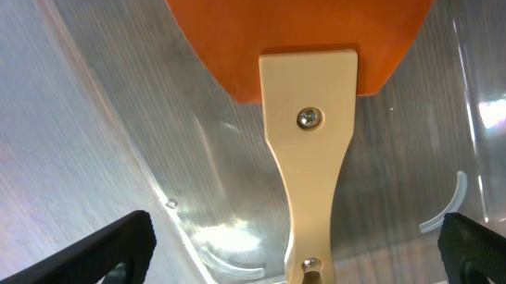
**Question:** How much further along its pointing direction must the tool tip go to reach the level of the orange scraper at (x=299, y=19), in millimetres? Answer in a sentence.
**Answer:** Projected onto the approach axis, the distance from the fingertips to the orange scraper at (x=299, y=19) comes to 32mm.

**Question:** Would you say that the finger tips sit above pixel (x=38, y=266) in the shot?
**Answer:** Yes.

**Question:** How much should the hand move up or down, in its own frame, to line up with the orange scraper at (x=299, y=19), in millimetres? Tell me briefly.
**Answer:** Shift 59mm up.

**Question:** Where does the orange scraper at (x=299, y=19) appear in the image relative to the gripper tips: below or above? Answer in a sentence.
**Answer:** The orange scraper at (x=299, y=19) appears above the gripper tips in the image.

